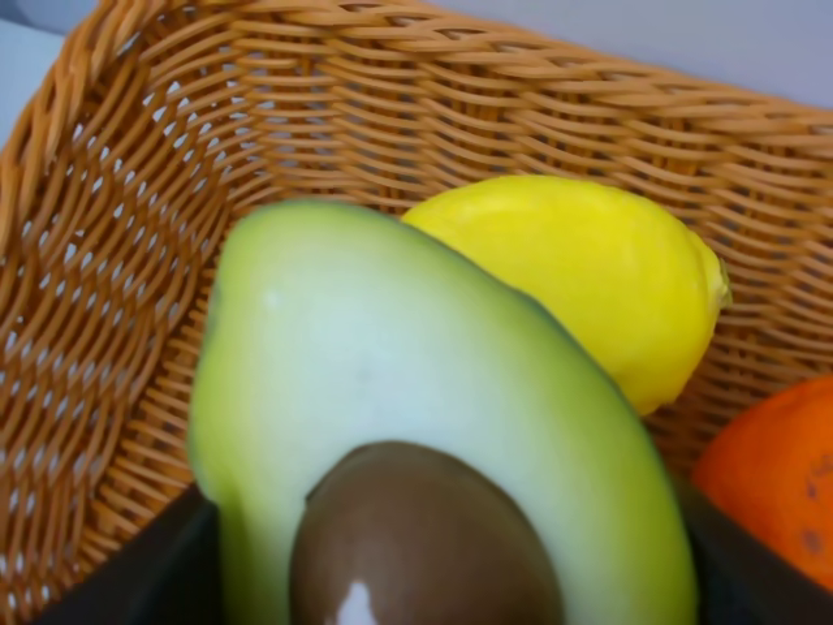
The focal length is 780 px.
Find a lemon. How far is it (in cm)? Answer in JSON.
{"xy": [586, 280], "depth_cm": 15.9}
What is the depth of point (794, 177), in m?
0.184
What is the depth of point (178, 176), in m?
0.212
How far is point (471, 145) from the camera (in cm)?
20.5
